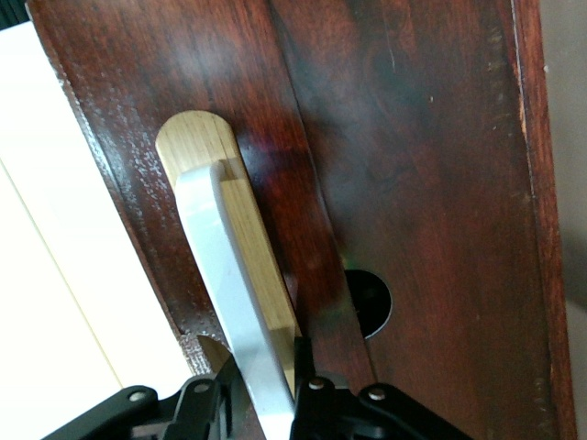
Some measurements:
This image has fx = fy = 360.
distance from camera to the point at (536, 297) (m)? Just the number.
0.187
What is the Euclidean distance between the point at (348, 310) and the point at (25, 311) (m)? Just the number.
0.169
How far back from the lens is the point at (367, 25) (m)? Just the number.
0.147
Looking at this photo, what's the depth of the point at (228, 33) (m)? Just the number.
0.146
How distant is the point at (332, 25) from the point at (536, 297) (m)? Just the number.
0.170
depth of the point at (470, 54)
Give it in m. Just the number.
0.151
